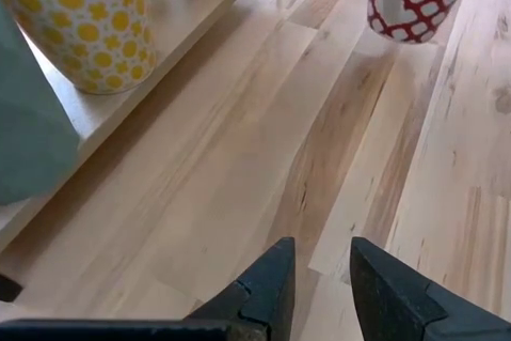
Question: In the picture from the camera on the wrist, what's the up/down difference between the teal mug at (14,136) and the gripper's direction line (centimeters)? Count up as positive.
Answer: 2.4

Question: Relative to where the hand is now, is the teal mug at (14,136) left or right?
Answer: left

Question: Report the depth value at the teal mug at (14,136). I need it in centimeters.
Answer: 17.1

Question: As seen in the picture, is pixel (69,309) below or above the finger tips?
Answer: below

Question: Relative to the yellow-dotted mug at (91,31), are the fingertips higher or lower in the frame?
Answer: lower

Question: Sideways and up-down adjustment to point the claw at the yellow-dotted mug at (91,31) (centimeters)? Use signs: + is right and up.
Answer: [-12.9, 7.6]

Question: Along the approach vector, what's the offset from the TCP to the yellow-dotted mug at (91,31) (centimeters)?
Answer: 12.2

